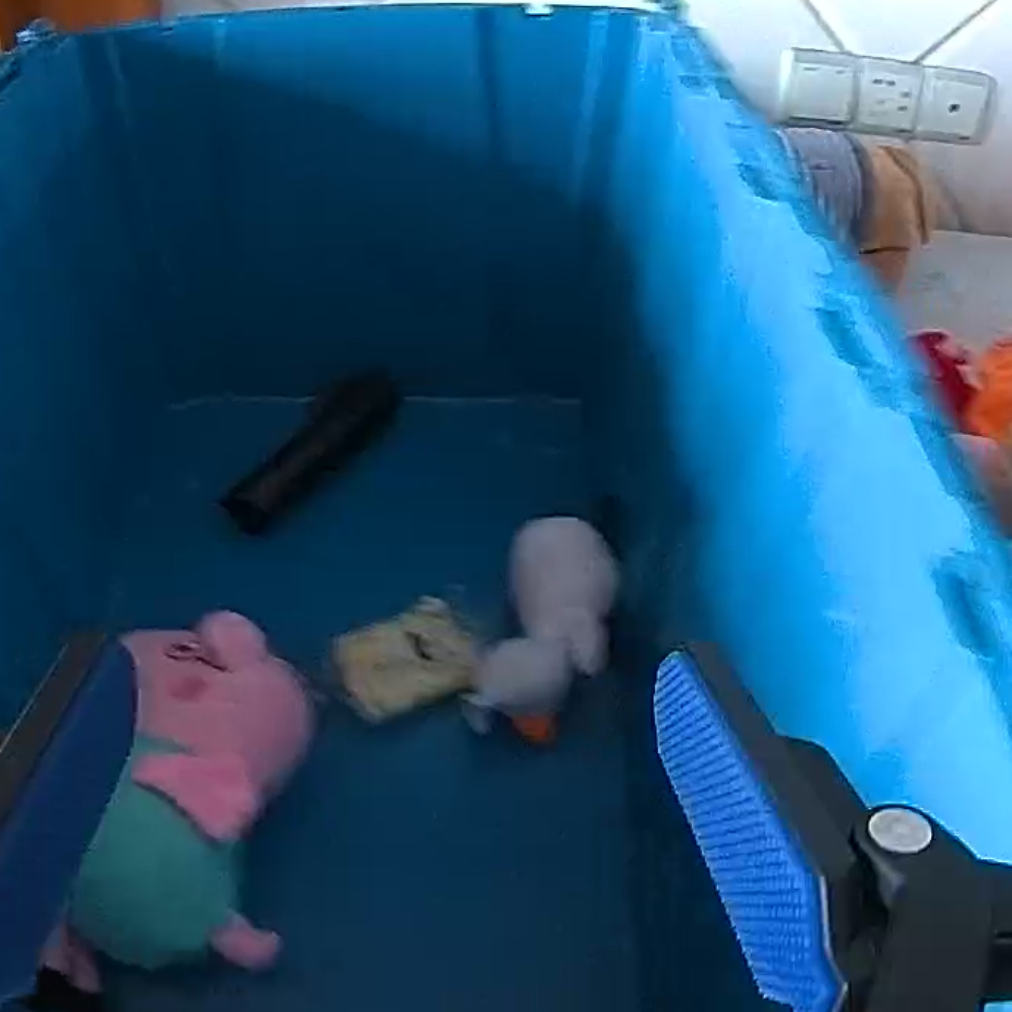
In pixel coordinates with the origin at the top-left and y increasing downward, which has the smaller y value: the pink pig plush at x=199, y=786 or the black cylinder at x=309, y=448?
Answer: the black cylinder
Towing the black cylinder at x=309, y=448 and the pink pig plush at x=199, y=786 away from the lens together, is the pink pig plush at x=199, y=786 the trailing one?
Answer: yes
